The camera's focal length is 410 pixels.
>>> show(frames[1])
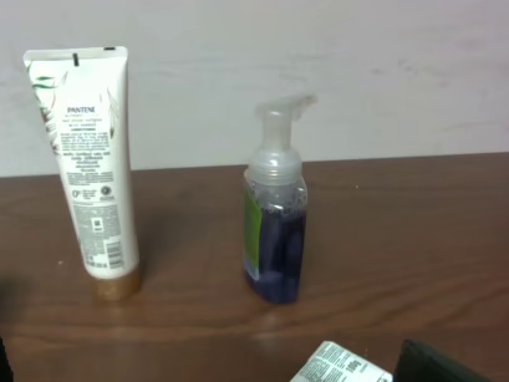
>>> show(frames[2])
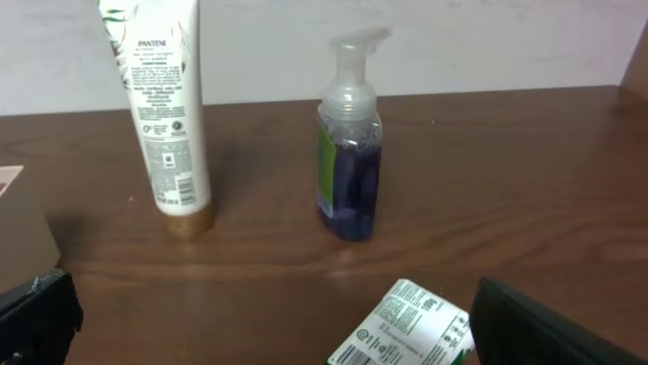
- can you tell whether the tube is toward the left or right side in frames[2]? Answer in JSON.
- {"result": "left"}
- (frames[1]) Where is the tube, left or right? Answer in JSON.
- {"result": "left"}
